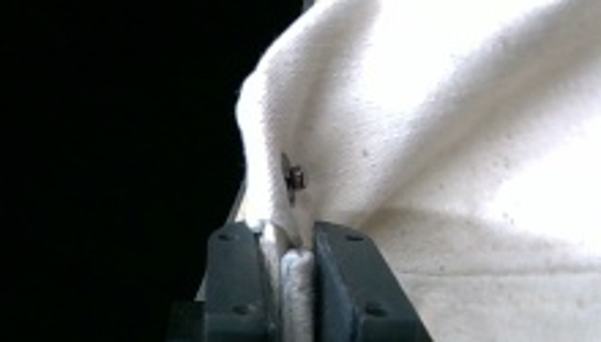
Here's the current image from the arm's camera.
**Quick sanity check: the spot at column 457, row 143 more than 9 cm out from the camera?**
yes

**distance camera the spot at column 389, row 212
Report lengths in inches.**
around 7.1 in

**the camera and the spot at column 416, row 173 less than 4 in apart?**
no

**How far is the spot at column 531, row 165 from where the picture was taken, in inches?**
around 7.2 in

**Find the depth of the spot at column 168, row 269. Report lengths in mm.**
around 1304 mm

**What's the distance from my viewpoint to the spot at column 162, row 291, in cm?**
around 130.0 cm

